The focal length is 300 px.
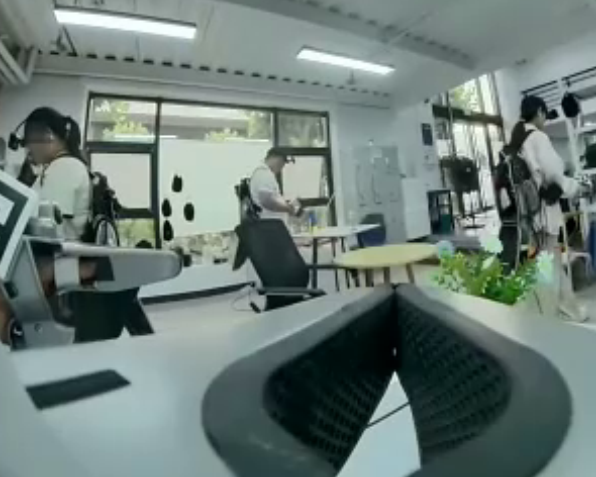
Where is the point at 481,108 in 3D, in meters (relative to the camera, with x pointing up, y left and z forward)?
(2.208, -3.226, 4.378)

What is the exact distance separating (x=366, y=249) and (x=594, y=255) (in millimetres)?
1611

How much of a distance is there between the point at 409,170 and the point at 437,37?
8.255ft

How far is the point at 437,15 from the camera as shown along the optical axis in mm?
2257

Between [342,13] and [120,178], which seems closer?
[342,13]

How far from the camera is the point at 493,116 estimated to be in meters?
4.340

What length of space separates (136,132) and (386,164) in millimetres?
3579

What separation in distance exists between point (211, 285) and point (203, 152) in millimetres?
1729

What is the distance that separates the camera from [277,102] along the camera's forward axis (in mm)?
4423

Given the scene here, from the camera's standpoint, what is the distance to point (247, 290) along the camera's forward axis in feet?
13.927

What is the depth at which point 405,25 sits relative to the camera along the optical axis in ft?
8.259

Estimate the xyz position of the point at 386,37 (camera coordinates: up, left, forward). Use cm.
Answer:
(210.0, -85.2, 264.3)

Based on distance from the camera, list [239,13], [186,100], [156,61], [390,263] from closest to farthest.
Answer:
[390,263] → [239,13] → [156,61] → [186,100]

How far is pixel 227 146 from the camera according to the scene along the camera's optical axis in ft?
14.082

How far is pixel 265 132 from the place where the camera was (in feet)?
14.618

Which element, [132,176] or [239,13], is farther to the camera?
[132,176]

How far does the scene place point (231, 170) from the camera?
4339 millimetres

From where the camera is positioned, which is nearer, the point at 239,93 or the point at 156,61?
the point at 156,61

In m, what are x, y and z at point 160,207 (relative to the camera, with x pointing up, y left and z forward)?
(0.329, 1.771, 4.042)

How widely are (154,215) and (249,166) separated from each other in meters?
1.415

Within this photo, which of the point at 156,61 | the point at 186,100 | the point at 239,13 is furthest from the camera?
the point at 186,100

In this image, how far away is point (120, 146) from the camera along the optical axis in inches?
150.26

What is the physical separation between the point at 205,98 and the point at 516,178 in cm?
401.8
